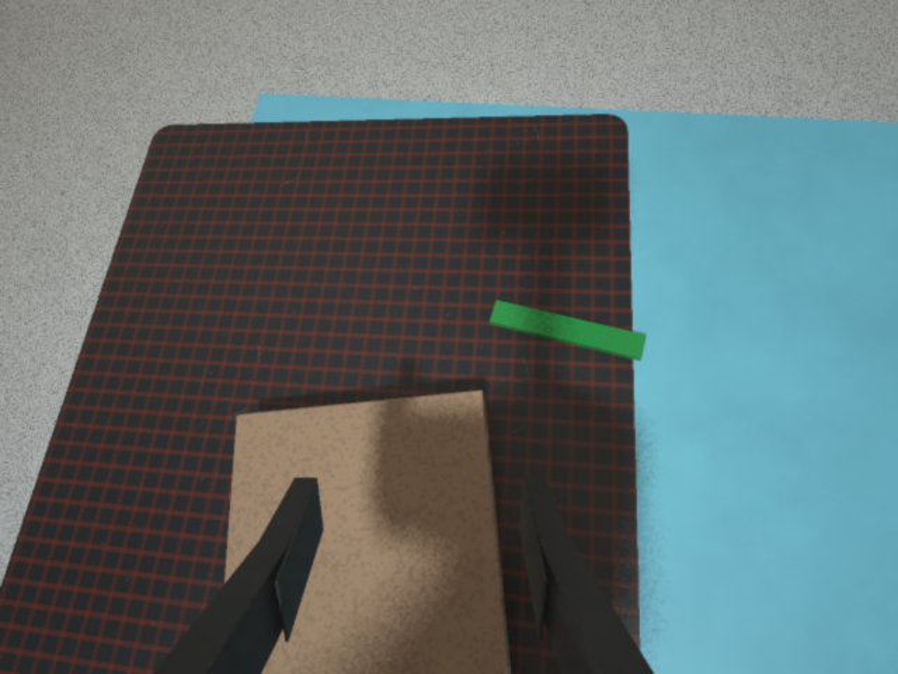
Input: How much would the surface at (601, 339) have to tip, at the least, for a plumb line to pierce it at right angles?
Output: about 1 degree
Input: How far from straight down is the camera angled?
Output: about 21 degrees
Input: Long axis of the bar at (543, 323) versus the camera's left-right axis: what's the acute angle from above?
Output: about 18 degrees
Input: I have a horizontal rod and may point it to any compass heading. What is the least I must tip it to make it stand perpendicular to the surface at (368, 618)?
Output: about 90 degrees
